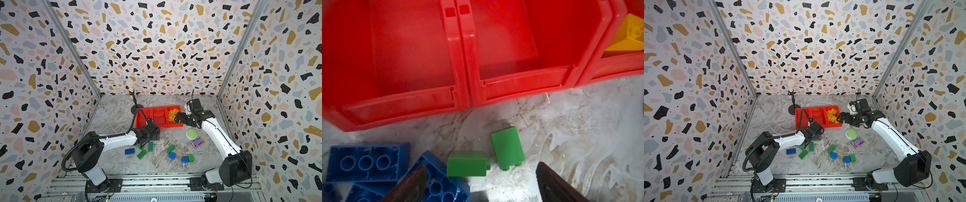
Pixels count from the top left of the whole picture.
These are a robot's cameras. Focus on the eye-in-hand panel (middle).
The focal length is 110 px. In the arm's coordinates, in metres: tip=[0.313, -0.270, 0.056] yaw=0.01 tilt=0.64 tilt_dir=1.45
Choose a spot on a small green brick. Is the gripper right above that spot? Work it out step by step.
Small green brick: at (467, 163)
Where the gripper would land: (478, 165)
Error right in the image ~ -0.010 m
Error up in the image ~ 0.002 m
Image right, in the arm's axes = (cos(yaw), sin(yaw)) = (cos(0.01), sin(0.01)) = (1.000, 0.010)
Image up, in the arm's axes = (-sin(yaw), cos(yaw)) = (-0.010, 1.000)
Move = error right * image right + error up * image up = -0.010 * (1.000, 0.010) + 0.002 * (-0.010, 1.000) = (-0.010, 0.002) m
New position = tip + move = (0.313, -0.270) + (-0.010, 0.002) = (0.303, -0.268) m
Length of the move = sqrt((-0.010)**2 + 0.002**2) = 0.010 m
Lined up (within 0.02 m)? 0.010 < 0.02, so yes
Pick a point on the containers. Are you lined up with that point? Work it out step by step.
Containers: at (461, 97)
Where the gripper would land: (478, 165)
Error right in the image ~ -0.016 m
Error up in the image ~ 0.060 m
Image right, in the arm's axes = (cos(yaw), sin(yaw)) = (cos(0.01), sin(0.01)) = (1.000, 0.010)
Image up, in the arm's axes = (-sin(yaw), cos(yaw)) = (-0.010, 1.000)
Move = error right * image right + error up * image up = -0.016 * (1.000, 0.010) + 0.060 * (-0.010, 1.000) = (-0.017, 0.060) m
New position = tip + move = (0.313, -0.270) + (-0.017, 0.060) = (0.296, -0.210) m
Length of the move = sqrt((-0.017)**2 + 0.060**2) = 0.062 m
Lined up (within 0.02 m)? 0.062 >= 0.02, so no
